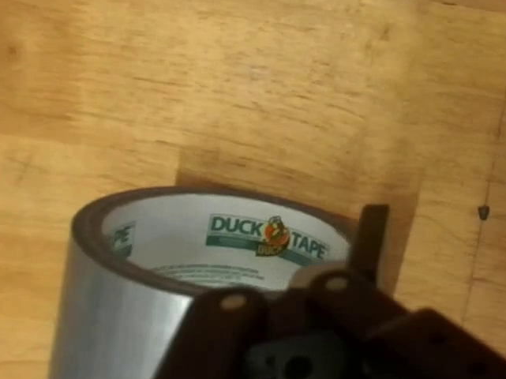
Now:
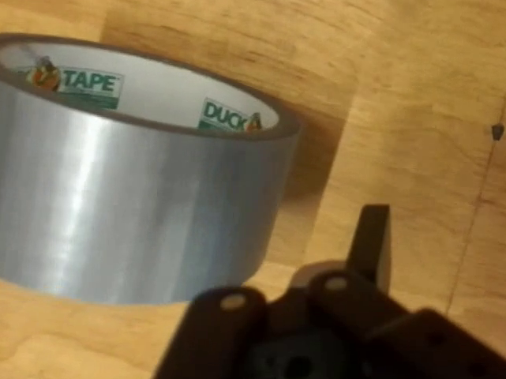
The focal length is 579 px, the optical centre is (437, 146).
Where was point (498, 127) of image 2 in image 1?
[484, 208]
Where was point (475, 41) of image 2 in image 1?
[454, 129]
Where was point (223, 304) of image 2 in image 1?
on the gripper
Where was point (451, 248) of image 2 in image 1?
hidden
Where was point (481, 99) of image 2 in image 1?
[465, 182]
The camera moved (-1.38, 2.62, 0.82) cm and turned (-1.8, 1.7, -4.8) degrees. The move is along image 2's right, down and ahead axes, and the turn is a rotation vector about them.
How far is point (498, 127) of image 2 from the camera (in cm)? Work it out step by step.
In image 1: (484, 208)
Lens distortion: small
Corrected for the turn = (484, 208) rotated by (1.8, -1.7, 4.8) degrees = (462, 193)
Shift in y = 193 - 127 = 66 px
Pixels from centre = 193 - 146 = 47 px
Depth = (focal length * move down - pixels from centre * move ahead) / shift = (579 * 2.62 - 47 * 0.82) / 66 = (1516.98 - 38.54) / 66 = 1478.44 / 66 = 22.4 cm
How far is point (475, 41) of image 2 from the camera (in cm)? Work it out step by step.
In image 1: (454, 129)
Lens distortion: small
Corrected for the turn = (454, 129) rotated by (1.8, -1.7, 4.8) degrees = (439, 112)
Shift in y = 112 - 41 = 71 px
Pixels from centre = 112 - 146 = -34 px
Depth = (focal length * move down - pixels from centre * move ahead) / shift = (579 * 2.62 - (-34) * 0.82) / 71 = (1516.98 - (-27.88)) / 71 = 1544.86 / 71 = 21.8 cm
